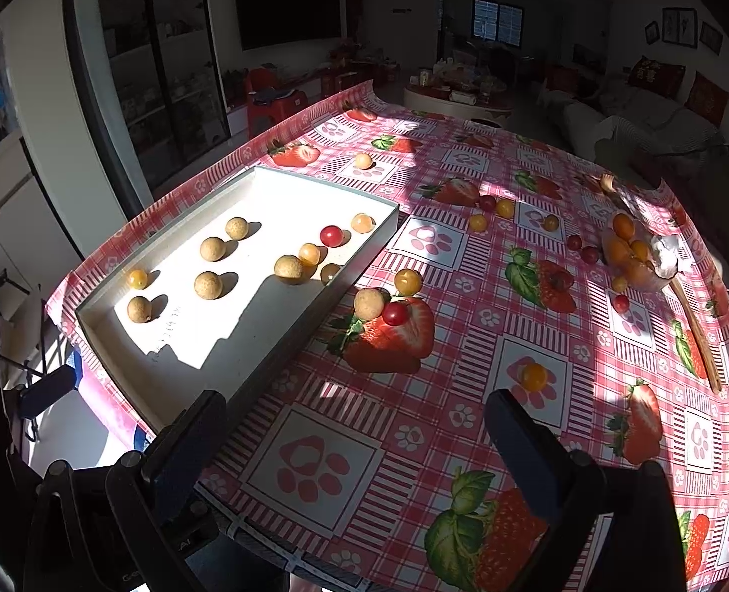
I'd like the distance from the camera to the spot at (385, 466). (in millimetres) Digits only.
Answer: 172
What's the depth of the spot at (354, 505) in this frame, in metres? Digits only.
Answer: 0.154
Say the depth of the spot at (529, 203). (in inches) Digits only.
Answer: 14.8
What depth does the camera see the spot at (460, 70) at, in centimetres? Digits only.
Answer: 157.5
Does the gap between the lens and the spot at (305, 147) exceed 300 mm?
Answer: Yes.
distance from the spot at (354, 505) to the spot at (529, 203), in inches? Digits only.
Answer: 16.3
